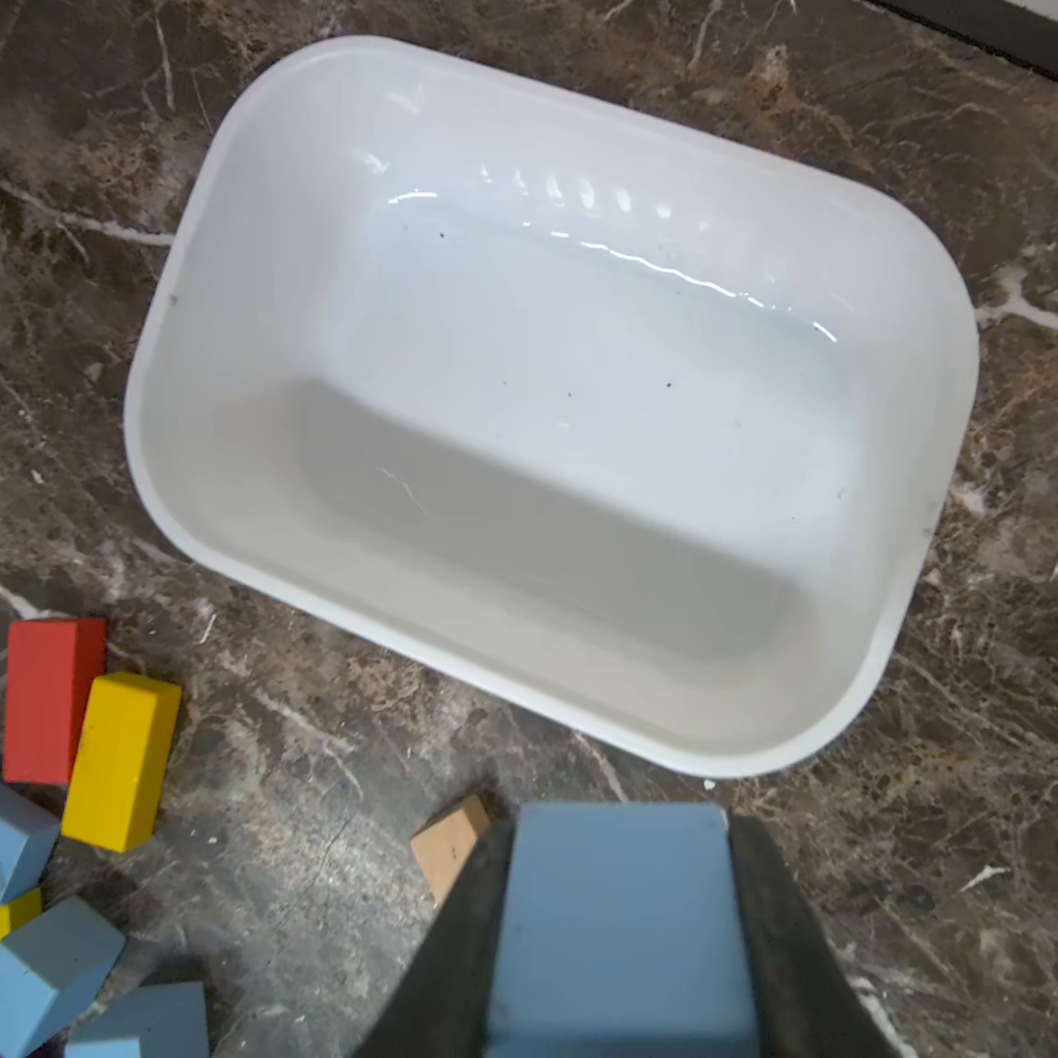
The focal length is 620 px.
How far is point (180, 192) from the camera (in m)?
0.272
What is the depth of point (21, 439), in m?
0.272
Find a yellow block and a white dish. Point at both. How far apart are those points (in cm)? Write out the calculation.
Yellow block: pixel (132, 704), depth ≈ 24.4 cm
White dish: pixel (554, 376), depth ≈ 24.5 cm
Offset in the image plane ≈ 20.6 cm
Depth offset = 24.5 - 24.4 = 0.1 cm
Straight-line distance = √(offset in the image plane² + depth offset²) = √(20.6² + 0.1²) = 20.6 cm
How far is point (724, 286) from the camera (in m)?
0.233
